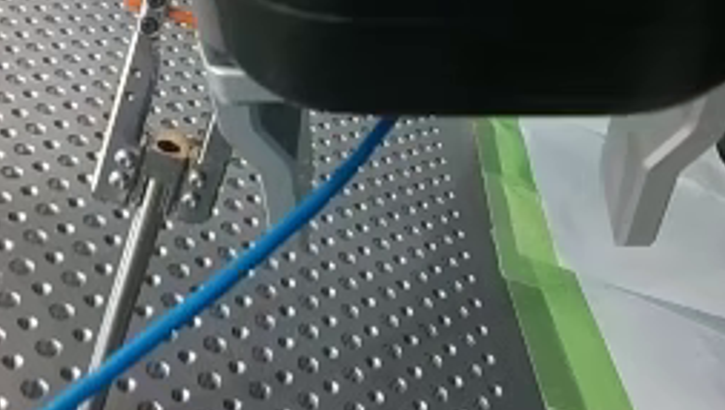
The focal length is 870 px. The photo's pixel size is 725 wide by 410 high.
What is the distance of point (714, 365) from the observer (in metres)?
0.49

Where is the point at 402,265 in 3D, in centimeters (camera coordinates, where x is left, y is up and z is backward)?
(-2.1, -3.1, -45.3)

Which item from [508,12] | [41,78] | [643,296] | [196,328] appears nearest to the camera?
[508,12]

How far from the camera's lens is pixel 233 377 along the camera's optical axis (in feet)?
1.15

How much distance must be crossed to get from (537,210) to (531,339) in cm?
13.4

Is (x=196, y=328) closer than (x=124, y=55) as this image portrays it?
Yes

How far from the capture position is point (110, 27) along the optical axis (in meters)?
0.55

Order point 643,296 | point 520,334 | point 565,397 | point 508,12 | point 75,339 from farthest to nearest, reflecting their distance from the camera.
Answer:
point 643,296, point 520,334, point 565,397, point 75,339, point 508,12

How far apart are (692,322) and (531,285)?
0.11 m

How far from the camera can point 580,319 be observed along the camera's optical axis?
47.1 centimetres

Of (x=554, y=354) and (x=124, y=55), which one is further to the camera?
(x=124, y=55)

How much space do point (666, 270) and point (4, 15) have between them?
437 millimetres

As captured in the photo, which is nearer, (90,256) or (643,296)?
(90,256)

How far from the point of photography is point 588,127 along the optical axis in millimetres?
713

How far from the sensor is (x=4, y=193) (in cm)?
38.9

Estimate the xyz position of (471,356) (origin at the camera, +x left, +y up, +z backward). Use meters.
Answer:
(-0.052, -0.072, -0.412)

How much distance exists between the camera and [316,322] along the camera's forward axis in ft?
1.28

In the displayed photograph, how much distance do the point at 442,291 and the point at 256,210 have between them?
0.10 metres

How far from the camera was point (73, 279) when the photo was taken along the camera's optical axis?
36.5 cm

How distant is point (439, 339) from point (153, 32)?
24.3 cm

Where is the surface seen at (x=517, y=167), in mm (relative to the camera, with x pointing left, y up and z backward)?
(-107, 26, -595)

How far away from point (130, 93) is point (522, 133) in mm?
464

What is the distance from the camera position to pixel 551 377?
0.42 meters
